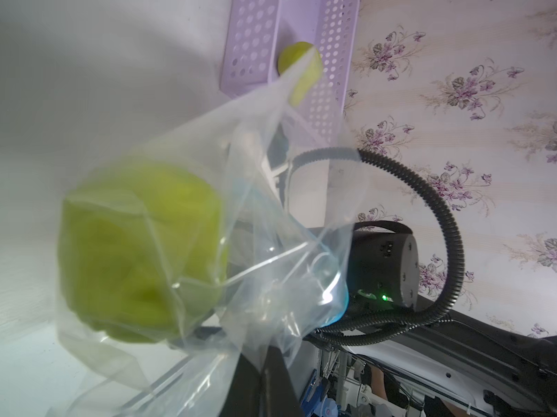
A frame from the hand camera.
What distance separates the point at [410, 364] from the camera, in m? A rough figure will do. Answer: 0.27 meters
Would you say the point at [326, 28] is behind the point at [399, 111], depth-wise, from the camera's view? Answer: no
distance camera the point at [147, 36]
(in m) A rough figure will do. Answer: 0.21 meters
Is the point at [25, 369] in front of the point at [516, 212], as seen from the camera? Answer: yes
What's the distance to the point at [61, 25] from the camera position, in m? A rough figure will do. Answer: 0.15 meters
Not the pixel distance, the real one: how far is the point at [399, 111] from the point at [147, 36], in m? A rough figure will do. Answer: 0.65 meters
